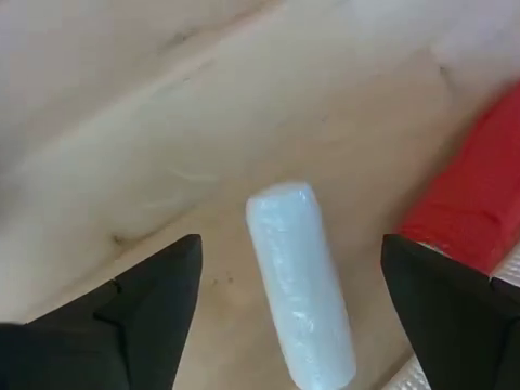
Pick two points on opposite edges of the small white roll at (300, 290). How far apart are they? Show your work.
Physical span ≈ 2.7 cm
Opposite edges: (268, 299), (338, 280)
Apparent span = √((338 - 268)² + (299 - 280)²) = 73 px
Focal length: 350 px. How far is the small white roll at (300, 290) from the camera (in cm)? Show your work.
Depth = focal length · physical span / apparent span = 350 · 2.7 / 73 = 12.9 cm
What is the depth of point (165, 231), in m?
0.132
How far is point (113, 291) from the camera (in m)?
0.069
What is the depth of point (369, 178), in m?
0.152
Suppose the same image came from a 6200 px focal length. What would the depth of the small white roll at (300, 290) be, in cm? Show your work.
Depth = focal length · physical span / apparent span = 6200 · 2.7 / 73 = 229.3 cm
